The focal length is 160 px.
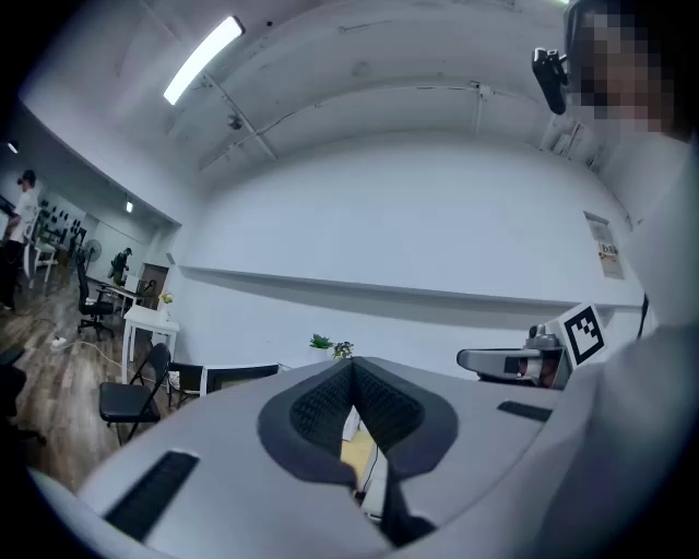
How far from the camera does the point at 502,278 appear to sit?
25.94 inches

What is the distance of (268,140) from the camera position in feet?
4.948

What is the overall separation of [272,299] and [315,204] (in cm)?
81.3

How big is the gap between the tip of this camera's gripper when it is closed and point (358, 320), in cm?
89.4

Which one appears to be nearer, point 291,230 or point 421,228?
point 421,228

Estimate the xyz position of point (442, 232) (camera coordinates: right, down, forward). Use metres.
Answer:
(0.512, -0.263, 0.825)

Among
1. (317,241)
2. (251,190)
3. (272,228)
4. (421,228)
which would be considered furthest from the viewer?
(251,190)

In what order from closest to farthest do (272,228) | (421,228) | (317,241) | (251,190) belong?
(421,228) → (317,241) → (272,228) → (251,190)

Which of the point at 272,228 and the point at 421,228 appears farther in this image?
the point at 272,228

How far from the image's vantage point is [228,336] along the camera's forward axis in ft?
4.187

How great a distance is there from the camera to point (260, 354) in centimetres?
112.5

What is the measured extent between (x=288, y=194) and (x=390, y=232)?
3.361 ft

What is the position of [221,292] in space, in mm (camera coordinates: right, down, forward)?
(-1351, 132, 1471)

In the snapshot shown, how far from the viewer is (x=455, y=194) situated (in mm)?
868

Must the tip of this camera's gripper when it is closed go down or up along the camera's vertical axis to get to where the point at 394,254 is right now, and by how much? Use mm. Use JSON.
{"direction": "up", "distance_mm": 186}

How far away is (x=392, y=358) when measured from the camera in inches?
33.90

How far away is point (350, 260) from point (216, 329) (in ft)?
5.007

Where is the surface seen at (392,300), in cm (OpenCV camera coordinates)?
(25.1, 12.7, 95.4)

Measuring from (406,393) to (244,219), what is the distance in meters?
1.921

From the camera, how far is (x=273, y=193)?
1445 mm

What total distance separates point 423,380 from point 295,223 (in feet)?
4.270

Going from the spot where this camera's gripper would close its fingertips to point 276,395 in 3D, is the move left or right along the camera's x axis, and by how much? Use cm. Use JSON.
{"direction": "left", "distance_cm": 4.1}

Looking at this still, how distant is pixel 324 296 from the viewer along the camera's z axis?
109.3 centimetres

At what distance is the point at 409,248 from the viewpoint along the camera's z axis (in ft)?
2.800

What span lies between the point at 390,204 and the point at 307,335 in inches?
39.87

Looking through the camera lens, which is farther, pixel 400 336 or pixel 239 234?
pixel 239 234

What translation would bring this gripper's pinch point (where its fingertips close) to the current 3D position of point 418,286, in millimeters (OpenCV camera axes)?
(330, -18, 668)
